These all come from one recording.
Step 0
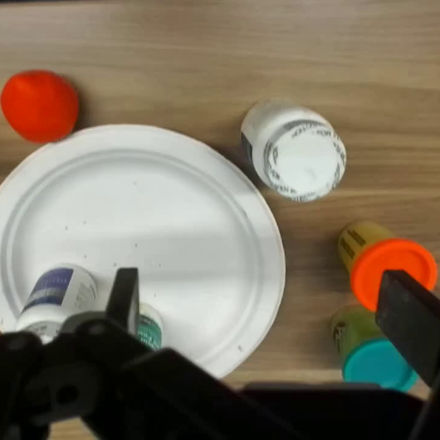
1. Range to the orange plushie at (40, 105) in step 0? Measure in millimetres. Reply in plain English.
It's roughly 258 millimeters from the lens.
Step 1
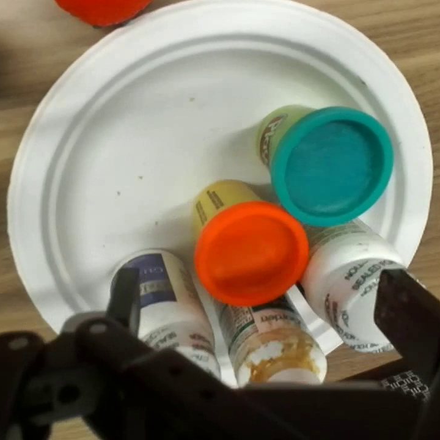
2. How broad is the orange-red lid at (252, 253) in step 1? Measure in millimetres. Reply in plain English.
Maybe 50 millimeters.
